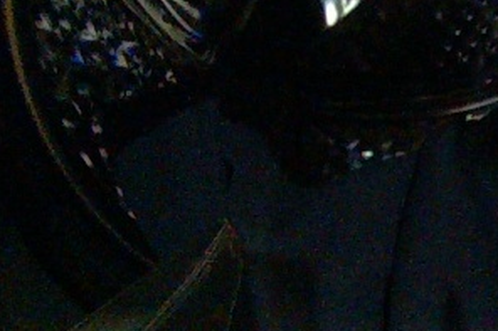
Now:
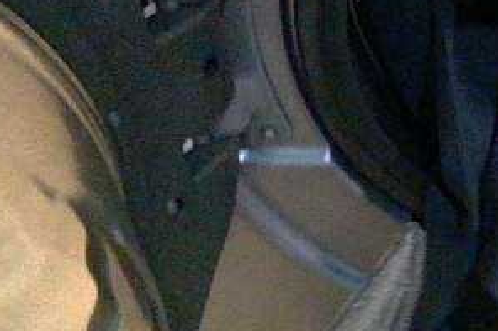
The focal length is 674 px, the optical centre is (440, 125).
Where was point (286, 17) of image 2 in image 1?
out of view
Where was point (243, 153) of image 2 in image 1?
out of view
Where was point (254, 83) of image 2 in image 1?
out of view
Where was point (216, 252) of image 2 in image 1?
out of view
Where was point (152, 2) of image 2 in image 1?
out of view
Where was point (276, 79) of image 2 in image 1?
out of view
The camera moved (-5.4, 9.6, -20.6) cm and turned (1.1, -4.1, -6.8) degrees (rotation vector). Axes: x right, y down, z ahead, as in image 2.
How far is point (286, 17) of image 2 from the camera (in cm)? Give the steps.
Match in image 1: out of view, so can't triangulate
Depth by eye ≈ 36.4 cm
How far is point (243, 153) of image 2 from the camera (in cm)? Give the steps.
Match in image 1: out of view, so can't triangulate
Depth by eye ≈ 41.8 cm
